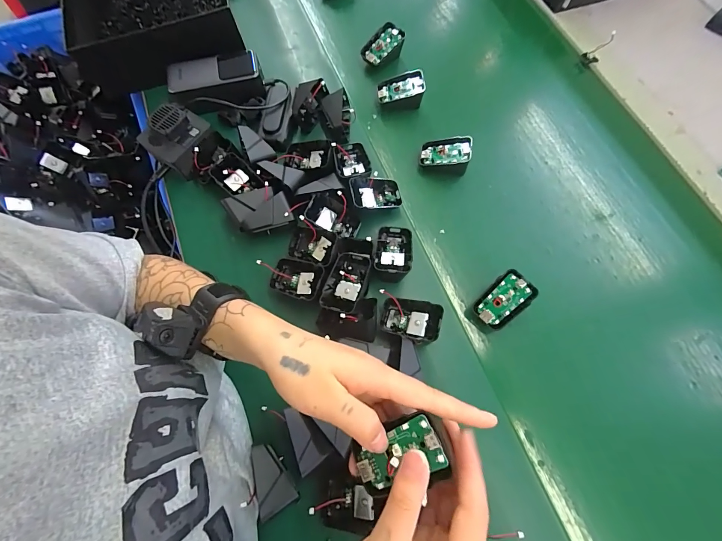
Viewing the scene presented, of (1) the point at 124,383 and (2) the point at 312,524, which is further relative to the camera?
(2) the point at 312,524

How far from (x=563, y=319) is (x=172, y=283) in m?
0.460

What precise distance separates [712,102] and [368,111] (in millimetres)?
560

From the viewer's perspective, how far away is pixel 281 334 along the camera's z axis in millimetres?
246

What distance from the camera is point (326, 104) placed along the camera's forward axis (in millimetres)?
482

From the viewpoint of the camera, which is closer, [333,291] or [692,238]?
[333,291]

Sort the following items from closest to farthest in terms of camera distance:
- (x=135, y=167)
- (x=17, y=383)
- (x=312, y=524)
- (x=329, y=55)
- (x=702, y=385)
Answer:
1. (x=17, y=383)
2. (x=312, y=524)
3. (x=702, y=385)
4. (x=135, y=167)
5. (x=329, y=55)

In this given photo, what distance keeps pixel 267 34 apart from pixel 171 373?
23.05 inches

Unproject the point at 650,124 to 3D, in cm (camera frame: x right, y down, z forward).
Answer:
(45.6, -23.1, 52.9)

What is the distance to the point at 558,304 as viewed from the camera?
440 mm

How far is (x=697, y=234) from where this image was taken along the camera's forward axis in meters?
0.458

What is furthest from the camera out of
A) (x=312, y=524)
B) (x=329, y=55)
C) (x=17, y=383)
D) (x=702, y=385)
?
(x=329, y=55)

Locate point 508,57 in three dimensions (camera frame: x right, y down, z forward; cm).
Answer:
(31.7, -45.9, 71.5)

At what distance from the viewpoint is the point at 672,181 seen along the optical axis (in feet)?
1.614

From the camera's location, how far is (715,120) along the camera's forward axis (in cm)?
52.8

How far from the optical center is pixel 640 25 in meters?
0.597

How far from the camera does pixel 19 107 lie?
0.524 metres

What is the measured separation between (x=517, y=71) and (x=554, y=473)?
0.714m

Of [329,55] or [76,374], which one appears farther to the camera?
[329,55]

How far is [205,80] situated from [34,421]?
47.0 centimetres

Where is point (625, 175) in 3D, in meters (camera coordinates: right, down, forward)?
(0.395, -0.143, 0.502)

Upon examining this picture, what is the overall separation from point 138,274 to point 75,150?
0.375 metres

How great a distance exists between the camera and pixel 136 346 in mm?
238
